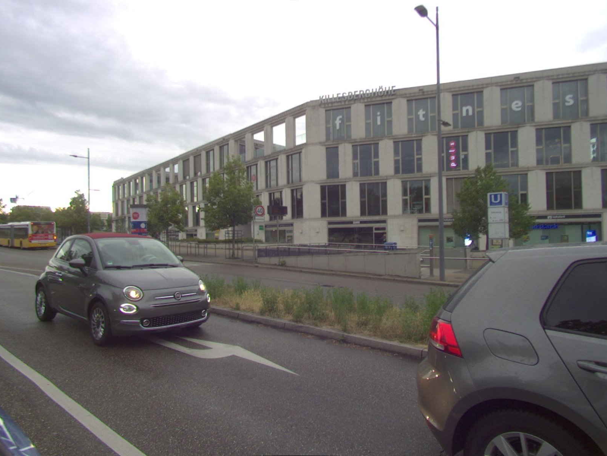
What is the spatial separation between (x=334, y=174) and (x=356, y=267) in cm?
2768

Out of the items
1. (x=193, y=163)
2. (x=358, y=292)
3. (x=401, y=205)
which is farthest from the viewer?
(x=193, y=163)

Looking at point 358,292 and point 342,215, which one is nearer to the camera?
point 358,292

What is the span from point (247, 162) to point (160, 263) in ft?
147

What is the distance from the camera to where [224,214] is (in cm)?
2483

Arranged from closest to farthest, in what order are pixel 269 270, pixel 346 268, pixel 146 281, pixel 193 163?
pixel 146 281 → pixel 346 268 → pixel 269 270 → pixel 193 163

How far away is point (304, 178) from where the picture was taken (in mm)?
41254

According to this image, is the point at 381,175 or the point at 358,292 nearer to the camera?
the point at 358,292

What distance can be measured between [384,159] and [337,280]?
25764mm

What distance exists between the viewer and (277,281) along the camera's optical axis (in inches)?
569

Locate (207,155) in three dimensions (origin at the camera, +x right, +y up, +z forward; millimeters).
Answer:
(-14978, 10996, 58932)

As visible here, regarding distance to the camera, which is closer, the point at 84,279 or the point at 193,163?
the point at 84,279

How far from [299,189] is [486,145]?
19099 millimetres

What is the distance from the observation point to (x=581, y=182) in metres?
33.9

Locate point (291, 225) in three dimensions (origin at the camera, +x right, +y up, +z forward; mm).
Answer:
(-1388, 332, 42918)

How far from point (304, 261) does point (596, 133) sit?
3095 centimetres

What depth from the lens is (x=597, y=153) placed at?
3658cm

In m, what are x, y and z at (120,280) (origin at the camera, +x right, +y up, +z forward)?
(-2.47, -0.69, 5.07)

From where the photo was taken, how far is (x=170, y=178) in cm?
6811

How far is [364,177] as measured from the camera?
129 feet

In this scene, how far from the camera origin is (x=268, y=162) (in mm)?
46724

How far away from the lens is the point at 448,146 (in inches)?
1604

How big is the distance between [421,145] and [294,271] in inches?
988
